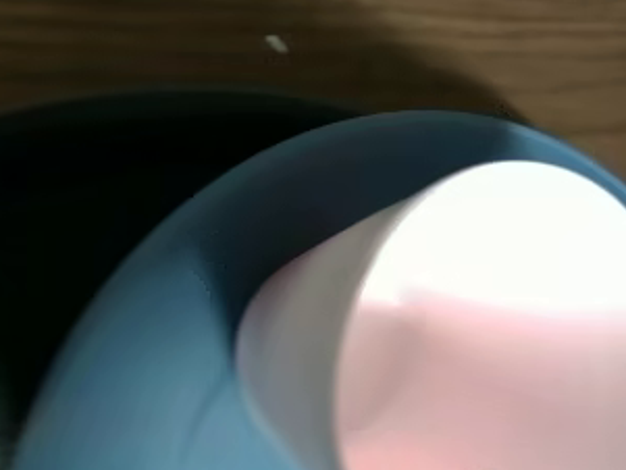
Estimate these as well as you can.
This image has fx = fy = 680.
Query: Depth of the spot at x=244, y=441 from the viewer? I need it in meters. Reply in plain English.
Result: Maybe 0.181 metres.
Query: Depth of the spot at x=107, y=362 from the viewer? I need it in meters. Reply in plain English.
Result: Maybe 0.133 metres.
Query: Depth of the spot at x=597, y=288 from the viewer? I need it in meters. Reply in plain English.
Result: Maybe 0.132 metres.
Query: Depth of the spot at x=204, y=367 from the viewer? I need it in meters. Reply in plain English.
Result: Maybe 0.172 metres.
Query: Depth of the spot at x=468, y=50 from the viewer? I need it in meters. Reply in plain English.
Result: Maybe 0.228 metres.
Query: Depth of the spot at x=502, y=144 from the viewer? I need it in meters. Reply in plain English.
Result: Maybe 0.167 metres.
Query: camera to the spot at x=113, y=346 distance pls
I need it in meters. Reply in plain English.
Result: Maybe 0.133 metres.
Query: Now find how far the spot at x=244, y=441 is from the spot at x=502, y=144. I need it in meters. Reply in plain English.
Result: Somewhere around 0.102 metres.
